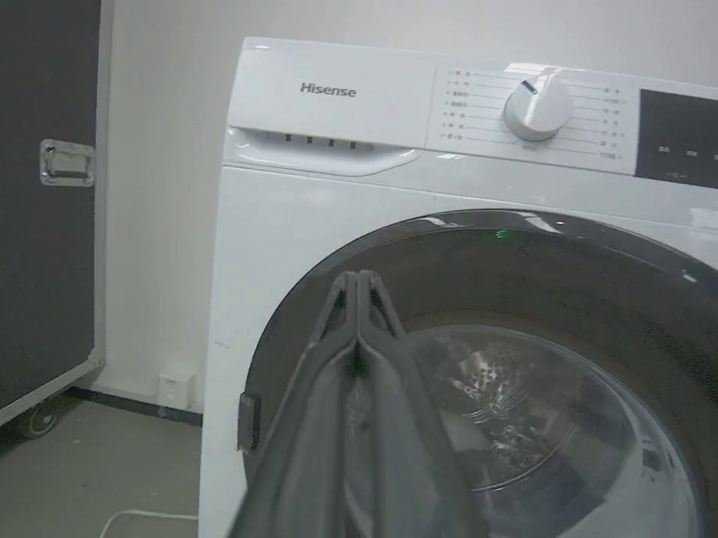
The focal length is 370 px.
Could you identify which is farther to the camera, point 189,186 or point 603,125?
point 189,186

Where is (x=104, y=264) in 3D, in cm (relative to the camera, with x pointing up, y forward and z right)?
(1.3, 102.1, -71.7)

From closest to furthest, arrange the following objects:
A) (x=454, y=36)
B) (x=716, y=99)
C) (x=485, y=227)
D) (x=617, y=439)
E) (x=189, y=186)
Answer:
(x=485, y=227)
(x=716, y=99)
(x=617, y=439)
(x=454, y=36)
(x=189, y=186)

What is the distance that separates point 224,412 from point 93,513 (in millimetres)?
662

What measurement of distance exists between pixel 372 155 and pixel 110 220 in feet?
3.128

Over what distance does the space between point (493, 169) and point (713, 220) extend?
0.689ft

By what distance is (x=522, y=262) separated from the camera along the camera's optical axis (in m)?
0.294

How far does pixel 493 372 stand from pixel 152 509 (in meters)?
0.836

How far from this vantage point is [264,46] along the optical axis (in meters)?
0.344

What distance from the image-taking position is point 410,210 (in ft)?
1.164

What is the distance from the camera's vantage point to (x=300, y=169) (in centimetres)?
36.3

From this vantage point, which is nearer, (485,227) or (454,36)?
(485,227)

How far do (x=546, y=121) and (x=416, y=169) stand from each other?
12.3 centimetres

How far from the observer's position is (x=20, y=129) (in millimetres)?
713

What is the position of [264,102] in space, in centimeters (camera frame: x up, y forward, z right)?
(16.2, 35.1, -9.3)

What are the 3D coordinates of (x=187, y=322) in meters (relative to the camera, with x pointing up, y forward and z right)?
(-0.151, 1.032, -0.483)

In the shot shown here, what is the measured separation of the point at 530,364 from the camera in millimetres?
397

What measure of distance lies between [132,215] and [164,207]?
0.101m

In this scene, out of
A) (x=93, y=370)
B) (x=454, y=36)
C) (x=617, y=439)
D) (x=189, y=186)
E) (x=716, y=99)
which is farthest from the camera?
(x=93, y=370)

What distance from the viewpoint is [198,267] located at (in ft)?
3.267

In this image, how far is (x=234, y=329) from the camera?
0.393 meters

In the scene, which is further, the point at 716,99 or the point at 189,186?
the point at 189,186

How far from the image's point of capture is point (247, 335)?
0.392 metres
